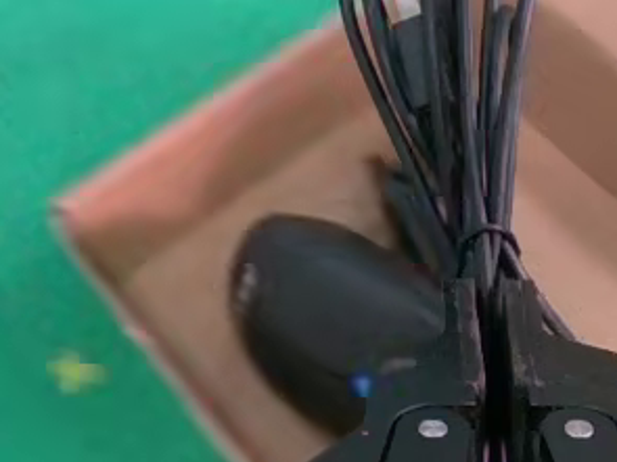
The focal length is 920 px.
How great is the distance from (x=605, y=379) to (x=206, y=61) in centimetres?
31.6

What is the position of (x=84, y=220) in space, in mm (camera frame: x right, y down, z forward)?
(-75, -3, 327)

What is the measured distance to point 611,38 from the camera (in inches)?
12.35

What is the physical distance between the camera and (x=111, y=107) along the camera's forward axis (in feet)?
1.314

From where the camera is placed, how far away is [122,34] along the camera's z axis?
1.391 ft

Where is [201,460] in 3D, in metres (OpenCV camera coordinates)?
(-0.035, 0.078, 0.310)

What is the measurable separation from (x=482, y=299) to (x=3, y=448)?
22.2 cm

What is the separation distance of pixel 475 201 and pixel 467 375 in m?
0.039

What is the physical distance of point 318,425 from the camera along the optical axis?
307mm

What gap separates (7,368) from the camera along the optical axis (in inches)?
13.15

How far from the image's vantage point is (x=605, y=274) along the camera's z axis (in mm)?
336

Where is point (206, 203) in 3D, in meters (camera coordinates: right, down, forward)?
(-0.037, -0.010, 0.359)

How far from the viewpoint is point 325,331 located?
28.0cm

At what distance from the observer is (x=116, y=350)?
0.336 m

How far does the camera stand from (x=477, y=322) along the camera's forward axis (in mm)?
142
